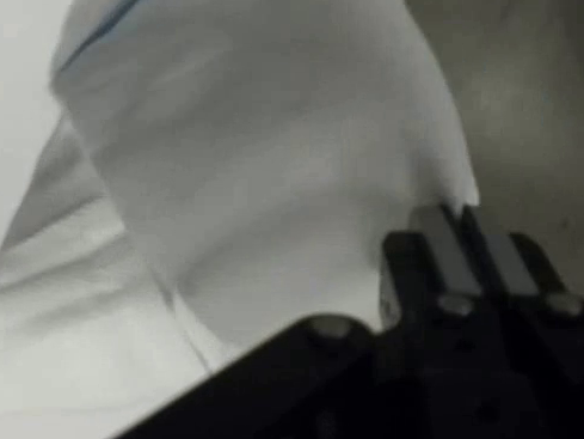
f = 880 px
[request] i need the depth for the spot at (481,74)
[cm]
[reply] Approximately 143.0 cm.
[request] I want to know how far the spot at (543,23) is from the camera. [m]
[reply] Somewhere near 1.432 m.
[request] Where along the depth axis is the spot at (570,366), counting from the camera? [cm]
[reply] 11.5 cm.
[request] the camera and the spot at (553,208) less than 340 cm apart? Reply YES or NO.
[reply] YES
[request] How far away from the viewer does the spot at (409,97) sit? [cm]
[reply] That's 18.0 cm.
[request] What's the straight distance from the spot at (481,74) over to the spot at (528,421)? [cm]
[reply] Roughly 138.7 cm.
